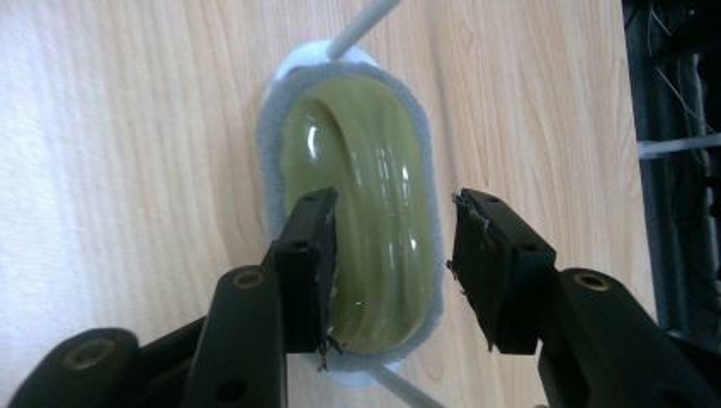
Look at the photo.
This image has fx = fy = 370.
Guess how far the spot at (56,109) is from the lens. Tell me briefly.
=> Roughly 15.1 centimetres from the viewpoint.
Determine whether the spot at (618,138) or the spot at (271,17) is closer to the camera. Tell me briefly.
=> Closer: the spot at (271,17)
Is the spot at (691,126) located more distant from the camera compared to the spot at (482,359)? Write 1 for yes and 0 for no.
=> 1
Now find how far the spot at (56,109) is from the spot at (672,28). Tell me briefly.
=> I'd say 224.4 centimetres.
Would you say the spot at (672,28) sits under 400 centimetres away from the camera? Write 1 for yes and 0 for no.
=> 1
